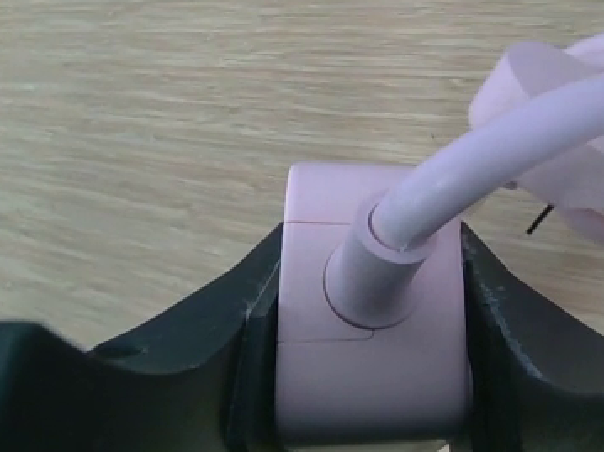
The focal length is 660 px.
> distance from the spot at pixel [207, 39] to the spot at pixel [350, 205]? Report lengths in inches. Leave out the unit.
13.1
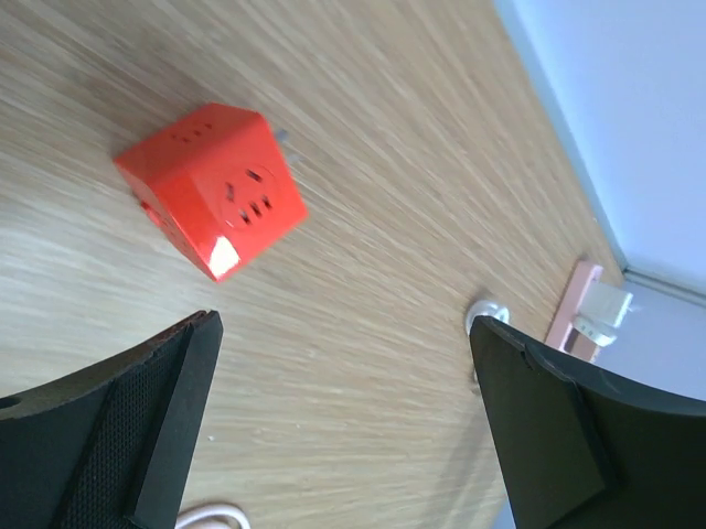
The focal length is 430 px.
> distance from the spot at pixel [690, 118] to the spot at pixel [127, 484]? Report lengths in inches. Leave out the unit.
19.9
